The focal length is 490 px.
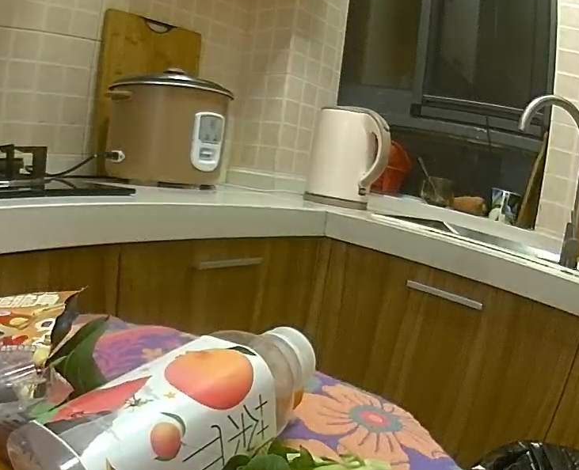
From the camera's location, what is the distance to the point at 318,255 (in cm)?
97.3

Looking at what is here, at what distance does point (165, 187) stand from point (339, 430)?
77.8 centimetres

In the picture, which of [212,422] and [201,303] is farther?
[201,303]

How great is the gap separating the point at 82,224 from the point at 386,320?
574mm

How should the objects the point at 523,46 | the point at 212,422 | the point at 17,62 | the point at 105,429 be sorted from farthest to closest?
the point at 523,46, the point at 17,62, the point at 212,422, the point at 105,429

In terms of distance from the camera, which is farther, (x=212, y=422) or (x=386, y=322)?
(x=386, y=322)

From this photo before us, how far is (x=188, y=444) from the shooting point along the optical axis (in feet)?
0.634

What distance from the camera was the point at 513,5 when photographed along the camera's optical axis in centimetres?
131.7

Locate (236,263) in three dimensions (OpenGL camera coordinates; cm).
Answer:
(-8.6, -4.7, -79.3)

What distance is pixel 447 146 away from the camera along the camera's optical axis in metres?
1.453

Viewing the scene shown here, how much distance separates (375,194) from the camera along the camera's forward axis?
1497 millimetres

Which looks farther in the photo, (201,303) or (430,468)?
(201,303)

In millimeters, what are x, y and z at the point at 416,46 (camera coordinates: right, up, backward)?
(432, 657, -1541)

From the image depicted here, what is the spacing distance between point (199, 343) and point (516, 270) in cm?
63.9

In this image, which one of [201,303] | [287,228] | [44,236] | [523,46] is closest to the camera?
[44,236]

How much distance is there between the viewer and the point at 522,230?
4.104ft

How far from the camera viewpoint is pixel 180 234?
26.48 inches

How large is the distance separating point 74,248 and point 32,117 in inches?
25.41

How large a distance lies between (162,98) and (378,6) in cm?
106.1

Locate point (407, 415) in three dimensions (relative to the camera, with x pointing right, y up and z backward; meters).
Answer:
(0.098, -0.141, -0.366)

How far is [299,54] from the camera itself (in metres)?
1.432

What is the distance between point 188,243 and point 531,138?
1.065 metres

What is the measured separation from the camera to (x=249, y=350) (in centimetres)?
24.6
